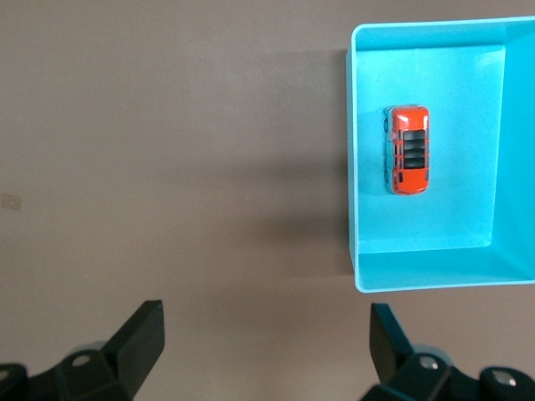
Input: How far must I push the gripper forward so the fingertips line up with the box at (522,146)? Answer 'missing' if you can't see it.
Output: about 11.9 inches
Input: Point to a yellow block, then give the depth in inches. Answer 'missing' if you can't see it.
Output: missing
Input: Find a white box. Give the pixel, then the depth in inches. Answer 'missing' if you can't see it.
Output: missing
